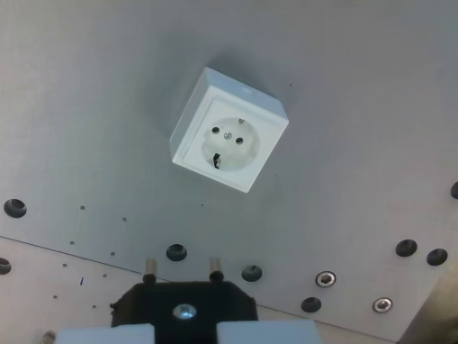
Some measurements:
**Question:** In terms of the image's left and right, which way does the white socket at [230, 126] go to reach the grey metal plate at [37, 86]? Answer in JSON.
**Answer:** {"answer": "left"}

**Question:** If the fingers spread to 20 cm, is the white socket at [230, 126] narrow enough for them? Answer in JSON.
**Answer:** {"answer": true}

